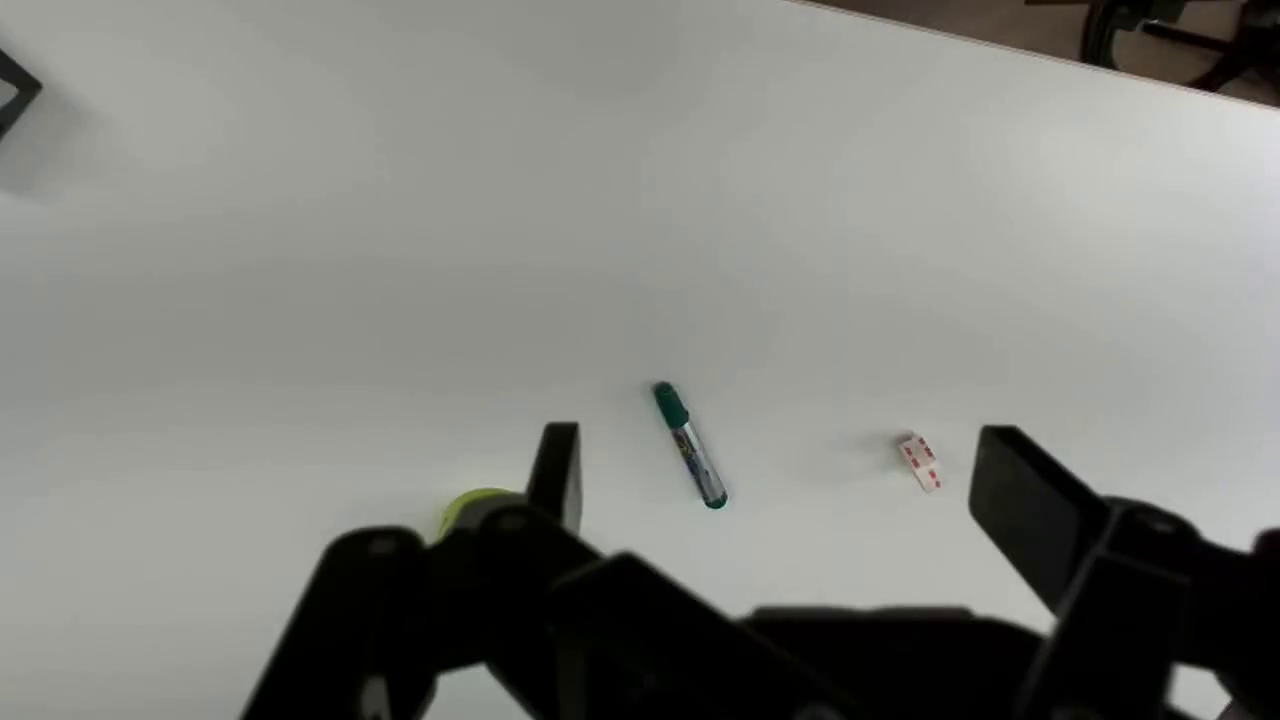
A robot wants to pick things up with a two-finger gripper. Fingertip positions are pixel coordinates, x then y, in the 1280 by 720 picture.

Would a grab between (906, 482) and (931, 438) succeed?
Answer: Yes

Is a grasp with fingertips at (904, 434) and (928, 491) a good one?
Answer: Yes

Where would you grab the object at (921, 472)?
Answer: [[894, 468], [943, 455]]

